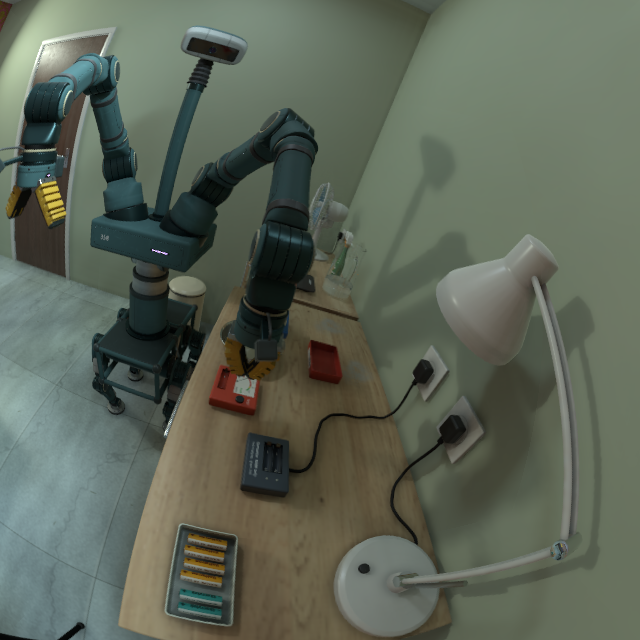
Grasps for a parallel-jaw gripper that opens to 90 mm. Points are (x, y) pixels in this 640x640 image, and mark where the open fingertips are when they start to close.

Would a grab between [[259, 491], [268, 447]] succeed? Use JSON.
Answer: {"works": false, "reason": "too_narrow"}

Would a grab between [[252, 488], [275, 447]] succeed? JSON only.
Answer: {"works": false, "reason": "too_narrow"}

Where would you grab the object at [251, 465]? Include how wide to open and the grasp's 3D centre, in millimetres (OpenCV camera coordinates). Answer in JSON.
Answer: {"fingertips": [[236, 461], [292, 471]], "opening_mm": 90, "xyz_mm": [-87, 229, 396]}

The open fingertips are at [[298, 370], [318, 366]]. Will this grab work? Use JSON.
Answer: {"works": true}

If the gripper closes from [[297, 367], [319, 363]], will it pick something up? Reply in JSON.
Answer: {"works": true}

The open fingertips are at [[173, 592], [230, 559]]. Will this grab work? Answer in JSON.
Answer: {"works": false, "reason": "too_narrow"}

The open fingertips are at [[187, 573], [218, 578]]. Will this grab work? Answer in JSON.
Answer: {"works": false, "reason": "too_narrow"}

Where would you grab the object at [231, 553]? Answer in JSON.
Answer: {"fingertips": [[166, 567], [239, 582]]}

